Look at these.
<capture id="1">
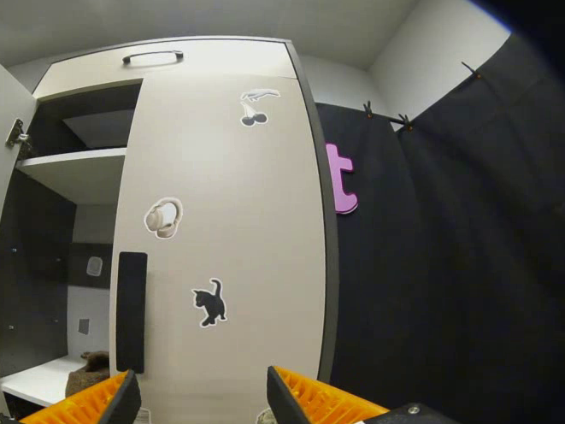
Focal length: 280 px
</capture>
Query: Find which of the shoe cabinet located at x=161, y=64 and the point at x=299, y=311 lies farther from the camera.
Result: The shoe cabinet located at x=161, y=64
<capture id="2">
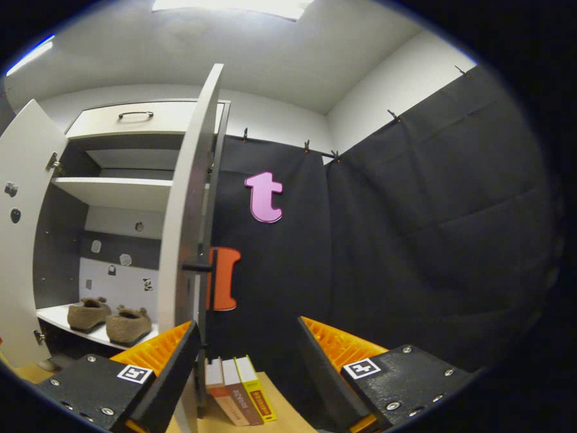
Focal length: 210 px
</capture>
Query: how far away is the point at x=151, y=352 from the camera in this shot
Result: 72 mm
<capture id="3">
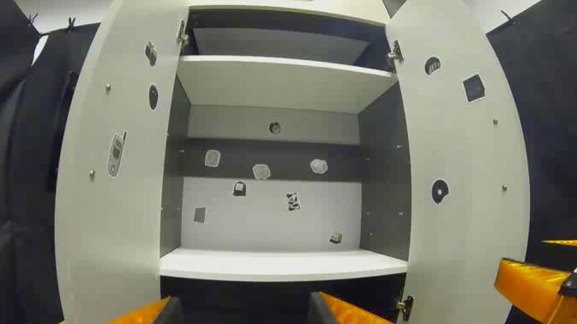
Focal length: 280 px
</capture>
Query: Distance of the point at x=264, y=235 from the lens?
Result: 764 mm
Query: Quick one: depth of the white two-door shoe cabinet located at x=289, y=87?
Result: 700 mm
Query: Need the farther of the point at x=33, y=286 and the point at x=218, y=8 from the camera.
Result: The point at x=33, y=286
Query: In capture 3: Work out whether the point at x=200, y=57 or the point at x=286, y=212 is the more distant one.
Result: The point at x=286, y=212
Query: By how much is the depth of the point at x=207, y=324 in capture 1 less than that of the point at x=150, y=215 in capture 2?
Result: 345 mm
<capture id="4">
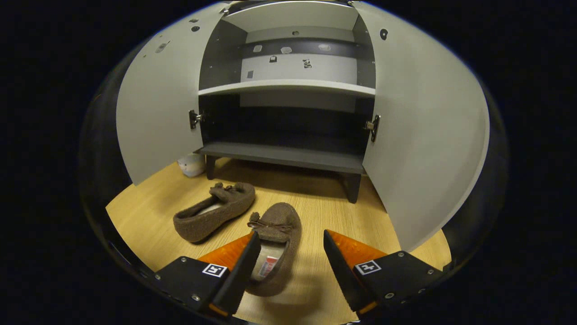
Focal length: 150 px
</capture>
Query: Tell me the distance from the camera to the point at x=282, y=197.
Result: 394 mm
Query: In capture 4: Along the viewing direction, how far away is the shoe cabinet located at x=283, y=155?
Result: 357 mm
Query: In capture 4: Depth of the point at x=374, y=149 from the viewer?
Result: 248 mm
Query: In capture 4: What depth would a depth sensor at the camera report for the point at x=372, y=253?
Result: 76 mm
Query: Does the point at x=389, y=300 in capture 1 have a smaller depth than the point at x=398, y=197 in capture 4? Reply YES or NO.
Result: NO
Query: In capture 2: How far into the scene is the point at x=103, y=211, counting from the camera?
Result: 520 mm
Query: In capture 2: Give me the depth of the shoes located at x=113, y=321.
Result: 246 mm
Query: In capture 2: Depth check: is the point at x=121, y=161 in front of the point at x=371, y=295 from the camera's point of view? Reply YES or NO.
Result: YES
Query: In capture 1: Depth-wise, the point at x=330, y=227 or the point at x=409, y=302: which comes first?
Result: The point at x=330, y=227
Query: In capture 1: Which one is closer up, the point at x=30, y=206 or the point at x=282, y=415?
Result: The point at x=282, y=415
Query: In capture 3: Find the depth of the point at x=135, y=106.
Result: 350 mm
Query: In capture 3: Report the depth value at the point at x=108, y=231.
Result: 269 mm
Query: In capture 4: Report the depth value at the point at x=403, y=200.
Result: 139 mm
